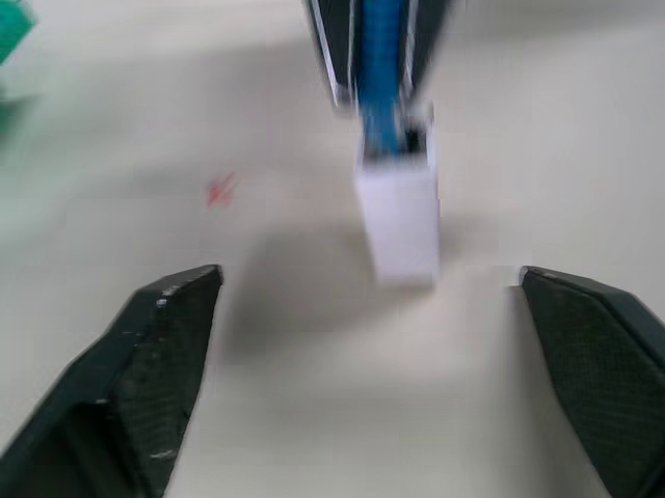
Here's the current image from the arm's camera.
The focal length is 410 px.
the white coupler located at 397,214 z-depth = 3.2 inches
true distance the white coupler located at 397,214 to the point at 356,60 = 1.2 inches
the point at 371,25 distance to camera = 2.7 inches
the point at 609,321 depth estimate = 2.6 inches
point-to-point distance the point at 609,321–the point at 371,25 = 2.5 inches
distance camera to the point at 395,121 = 3.1 inches
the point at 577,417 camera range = 3.0 inches
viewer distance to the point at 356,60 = 2.8 inches
